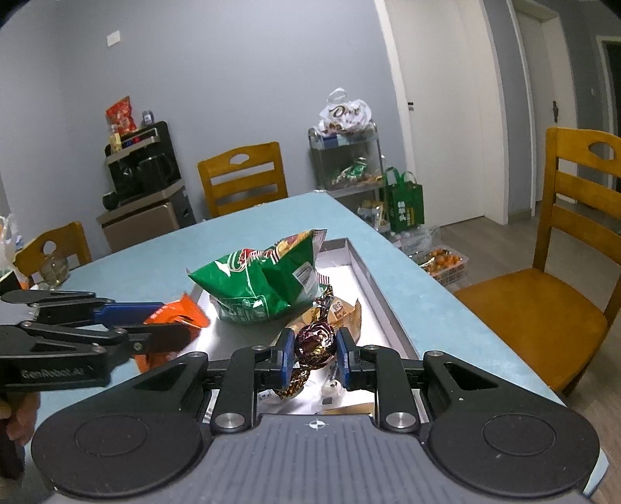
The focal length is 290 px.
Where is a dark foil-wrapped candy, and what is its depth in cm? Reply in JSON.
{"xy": [315, 341], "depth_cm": 13.7}
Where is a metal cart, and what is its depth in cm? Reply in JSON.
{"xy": [345, 163], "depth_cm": 156.5}
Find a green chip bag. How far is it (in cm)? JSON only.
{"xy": [264, 282], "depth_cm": 24.6}
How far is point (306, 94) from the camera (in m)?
1.44
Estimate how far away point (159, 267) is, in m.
0.52
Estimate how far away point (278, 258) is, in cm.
24.3
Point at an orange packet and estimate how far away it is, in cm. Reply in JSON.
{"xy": [182, 314], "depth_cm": 18.4}
